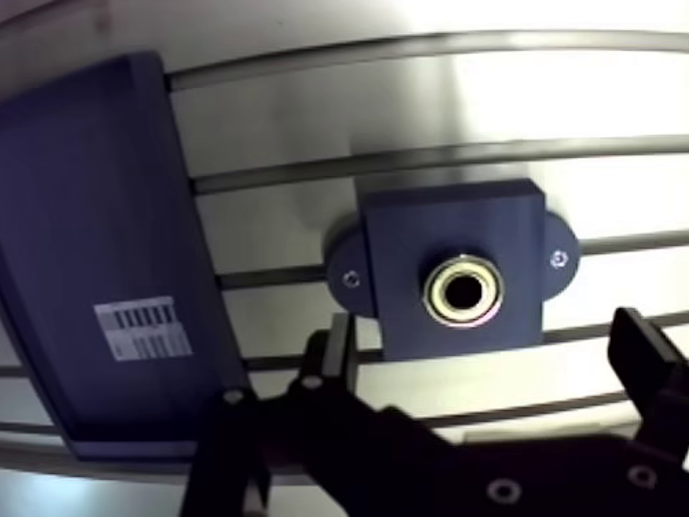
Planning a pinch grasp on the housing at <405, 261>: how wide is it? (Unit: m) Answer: Around 0.076 m.
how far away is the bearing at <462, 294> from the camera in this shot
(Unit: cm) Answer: Around 22.5 cm.
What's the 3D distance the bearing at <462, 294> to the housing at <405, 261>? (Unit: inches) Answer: Around 1.1 in.
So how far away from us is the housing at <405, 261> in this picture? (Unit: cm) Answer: Around 22.0 cm.
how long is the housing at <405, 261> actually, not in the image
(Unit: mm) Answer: Around 118 mm.
